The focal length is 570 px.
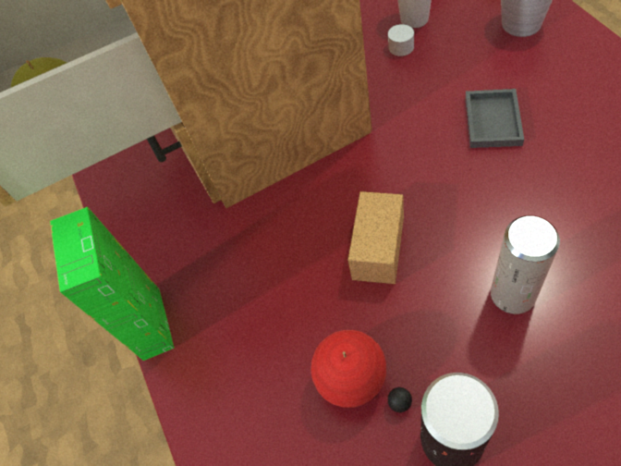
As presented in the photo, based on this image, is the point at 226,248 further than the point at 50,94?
Yes

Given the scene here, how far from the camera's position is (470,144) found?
0.775 m

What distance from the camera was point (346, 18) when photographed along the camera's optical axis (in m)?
0.649

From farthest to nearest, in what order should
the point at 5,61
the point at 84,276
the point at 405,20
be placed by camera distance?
the point at 405,20
the point at 5,61
the point at 84,276

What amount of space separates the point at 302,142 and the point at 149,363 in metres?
0.338

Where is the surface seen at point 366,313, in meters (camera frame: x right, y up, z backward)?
(0.067, -0.096, -0.677)

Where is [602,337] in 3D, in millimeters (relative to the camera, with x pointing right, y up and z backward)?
(326, -116, -616)

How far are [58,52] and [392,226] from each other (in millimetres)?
483

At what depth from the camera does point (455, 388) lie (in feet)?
1.623

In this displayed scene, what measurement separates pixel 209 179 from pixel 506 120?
42.1 centimetres

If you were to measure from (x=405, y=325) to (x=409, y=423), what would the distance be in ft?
0.363

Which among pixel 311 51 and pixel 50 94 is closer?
pixel 50 94

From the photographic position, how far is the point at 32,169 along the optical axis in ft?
2.023

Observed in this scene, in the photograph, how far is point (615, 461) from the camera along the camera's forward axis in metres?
0.550

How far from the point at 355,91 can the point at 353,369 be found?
0.366m

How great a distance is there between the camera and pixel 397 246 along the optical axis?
68.1cm

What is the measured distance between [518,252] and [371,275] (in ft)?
0.632

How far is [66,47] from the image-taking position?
2.494 feet

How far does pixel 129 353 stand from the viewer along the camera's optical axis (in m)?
1.752

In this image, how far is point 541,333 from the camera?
0.630 metres

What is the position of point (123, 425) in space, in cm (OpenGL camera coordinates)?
(-52.2, -53.9, -163.8)

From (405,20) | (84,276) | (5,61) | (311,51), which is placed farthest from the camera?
(405,20)

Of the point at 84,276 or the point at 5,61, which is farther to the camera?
the point at 5,61
